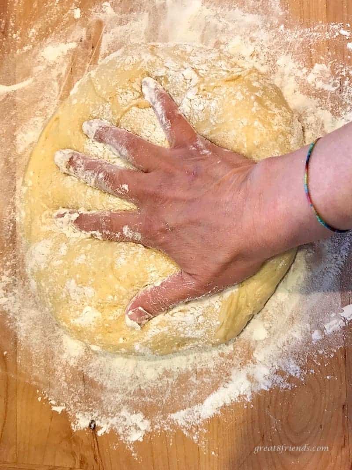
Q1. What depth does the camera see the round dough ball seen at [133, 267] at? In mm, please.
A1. 464 millimeters

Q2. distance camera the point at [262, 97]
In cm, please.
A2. 47 centimeters

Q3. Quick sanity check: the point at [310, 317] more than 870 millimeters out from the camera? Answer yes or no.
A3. No

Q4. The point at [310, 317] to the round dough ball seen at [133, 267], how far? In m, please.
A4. 0.17 meters

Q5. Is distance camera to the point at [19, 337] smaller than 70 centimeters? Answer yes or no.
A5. Yes

